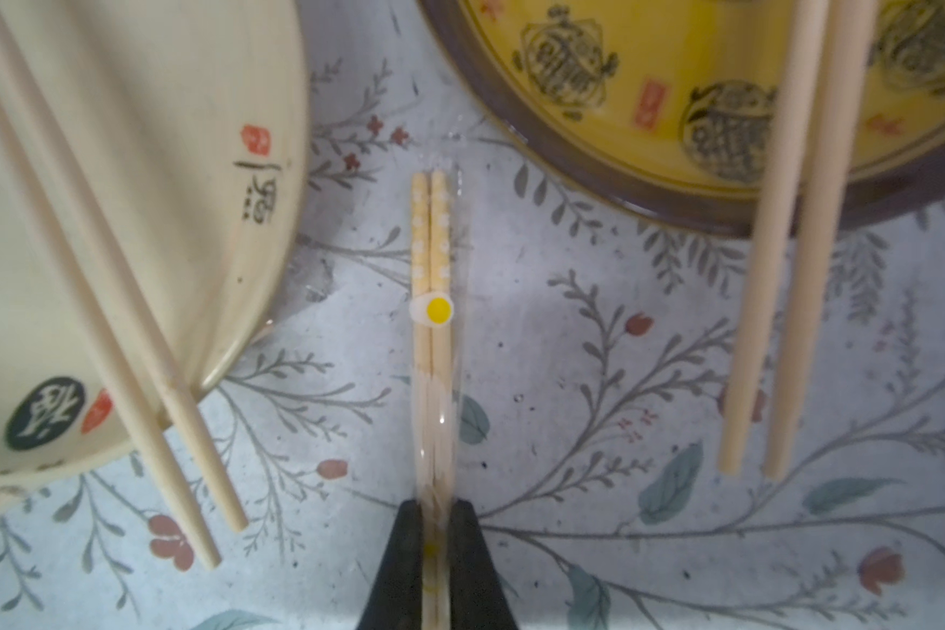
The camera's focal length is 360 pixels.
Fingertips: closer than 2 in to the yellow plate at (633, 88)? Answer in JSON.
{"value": false}
